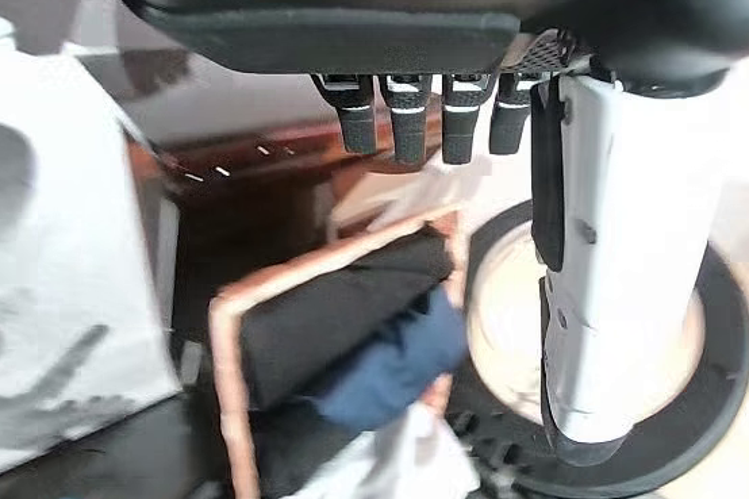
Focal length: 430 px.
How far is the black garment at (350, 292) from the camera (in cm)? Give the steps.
Physical size ≈ 19.4 cm
Edge pixels: (243, 373), (434, 230)
Size in pixels = √((434 − 243)² + (373 − 230)²) = 239 px
Depth = focal length × physical size ÷ size in pixels = 430 × 19.4 ÷ 239 = 34.9 cm
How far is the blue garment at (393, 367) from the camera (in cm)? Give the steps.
Physical size ≈ 16.1 cm
Edge pixels: (332, 421), (459, 311)
Size in pixels = √((459 − 332)² + (421 − 311)²) = 168 px
Depth = focal length × physical size ÷ size in pixels = 430 × 16.1 ÷ 168 = 41.2 cm
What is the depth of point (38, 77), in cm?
47.0
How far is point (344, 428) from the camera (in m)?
0.370
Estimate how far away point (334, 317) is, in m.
0.355
